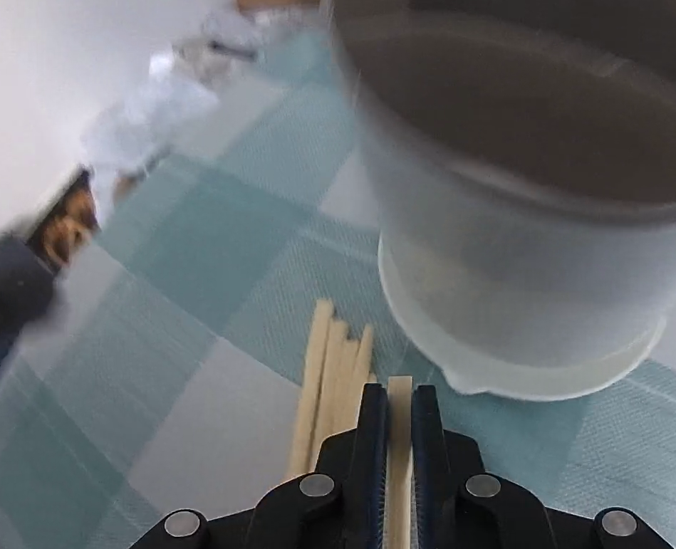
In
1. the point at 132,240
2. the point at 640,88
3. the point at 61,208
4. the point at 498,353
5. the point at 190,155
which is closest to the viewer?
the point at 640,88

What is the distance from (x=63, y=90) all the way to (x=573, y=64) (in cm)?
100.9

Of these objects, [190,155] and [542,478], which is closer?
[542,478]

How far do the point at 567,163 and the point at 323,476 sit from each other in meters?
0.074

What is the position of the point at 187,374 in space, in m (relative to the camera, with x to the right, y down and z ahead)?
(-0.063, 0.041, 0.173)

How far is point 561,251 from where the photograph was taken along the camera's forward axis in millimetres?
66

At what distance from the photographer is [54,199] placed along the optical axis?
82.7 centimetres

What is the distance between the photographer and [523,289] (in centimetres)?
8.3

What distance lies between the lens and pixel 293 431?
0.503 feet

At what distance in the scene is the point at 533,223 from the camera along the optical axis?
6.3 cm

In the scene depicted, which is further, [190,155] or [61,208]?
[61,208]

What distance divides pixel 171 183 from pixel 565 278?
0.216 m

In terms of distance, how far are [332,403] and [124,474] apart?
9.6 centimetres

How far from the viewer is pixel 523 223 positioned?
0.065 m

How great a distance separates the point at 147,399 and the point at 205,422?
31 mm

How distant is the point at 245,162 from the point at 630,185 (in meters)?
0.199

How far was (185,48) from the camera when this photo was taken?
944mm

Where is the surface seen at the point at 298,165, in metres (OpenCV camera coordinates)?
(-0.021, -0.055, 0.219)

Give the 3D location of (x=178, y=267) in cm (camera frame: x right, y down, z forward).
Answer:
(-7.7, -0.4, 20.1)

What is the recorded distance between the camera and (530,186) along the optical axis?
0.061 m

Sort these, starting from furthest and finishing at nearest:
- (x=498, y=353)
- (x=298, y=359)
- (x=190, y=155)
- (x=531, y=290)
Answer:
1. (x=190, y=155)
2. (x=298, y=359)
3. (x=498, y=353)
4. (x=531, y=290)

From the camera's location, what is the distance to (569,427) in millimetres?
133

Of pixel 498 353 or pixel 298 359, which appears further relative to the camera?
pixel 298 359
